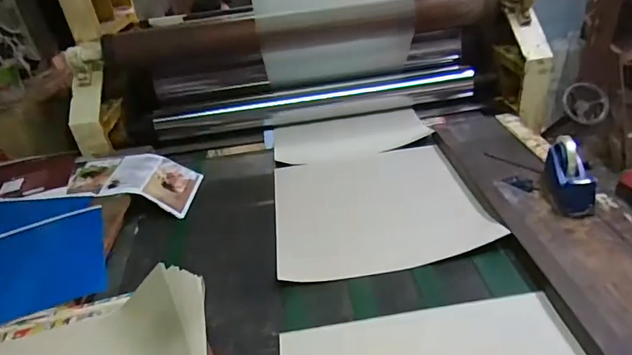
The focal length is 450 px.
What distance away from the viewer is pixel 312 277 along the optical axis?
0.85m

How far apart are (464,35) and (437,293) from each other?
99.2 cm

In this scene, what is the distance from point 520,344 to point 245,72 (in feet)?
3.51

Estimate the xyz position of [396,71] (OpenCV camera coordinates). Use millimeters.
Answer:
(268, -355, 1496)

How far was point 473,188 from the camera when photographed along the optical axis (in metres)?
0.98

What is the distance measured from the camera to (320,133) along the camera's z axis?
141.7 cm

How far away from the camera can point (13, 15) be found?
5.667 ft

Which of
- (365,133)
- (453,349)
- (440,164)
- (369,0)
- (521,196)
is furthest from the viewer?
(365,133)

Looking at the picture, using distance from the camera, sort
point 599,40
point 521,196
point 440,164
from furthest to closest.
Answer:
1. point 599,40
2. point 440,164
3. point 521,196

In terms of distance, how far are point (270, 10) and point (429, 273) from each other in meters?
0.84

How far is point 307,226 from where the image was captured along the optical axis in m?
0.99

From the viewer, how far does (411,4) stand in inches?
49.52

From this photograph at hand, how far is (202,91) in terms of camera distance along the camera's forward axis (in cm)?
142.7

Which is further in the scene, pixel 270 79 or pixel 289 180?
pixel 270 79

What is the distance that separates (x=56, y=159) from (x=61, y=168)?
0.10 meters

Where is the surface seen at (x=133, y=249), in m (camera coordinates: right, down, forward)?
(-0.405, 0.161, 1.013)

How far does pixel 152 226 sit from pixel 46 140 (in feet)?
2.19

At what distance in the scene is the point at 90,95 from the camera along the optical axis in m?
1.24

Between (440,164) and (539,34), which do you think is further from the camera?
(539,34)

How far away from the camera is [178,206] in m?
1.09

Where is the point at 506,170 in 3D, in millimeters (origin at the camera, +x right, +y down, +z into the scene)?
(470, -17, 1097)

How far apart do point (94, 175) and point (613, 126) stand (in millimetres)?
2525
